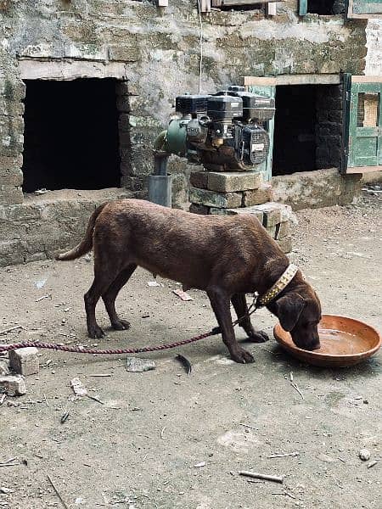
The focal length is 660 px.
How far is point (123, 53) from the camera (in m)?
7.508
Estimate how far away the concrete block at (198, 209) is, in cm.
672.7
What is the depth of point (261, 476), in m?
3.354
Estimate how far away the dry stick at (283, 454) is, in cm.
358.0
